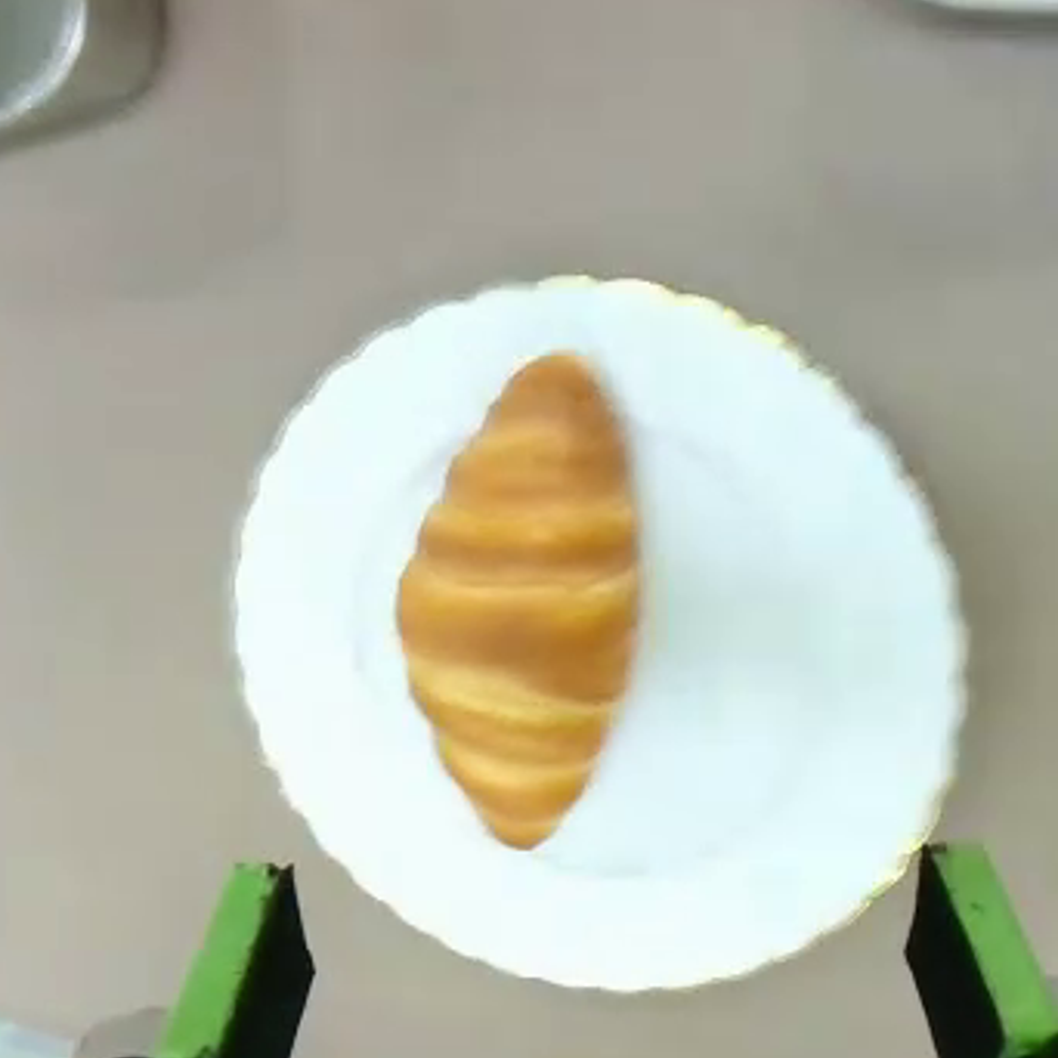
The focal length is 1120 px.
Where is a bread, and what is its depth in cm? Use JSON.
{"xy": [521, 586], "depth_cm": 29.2}
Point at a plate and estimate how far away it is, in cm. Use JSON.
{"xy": [768, 787], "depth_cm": 32.4}
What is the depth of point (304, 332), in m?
0.335
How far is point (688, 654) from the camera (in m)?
0.322
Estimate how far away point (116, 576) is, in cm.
37.7
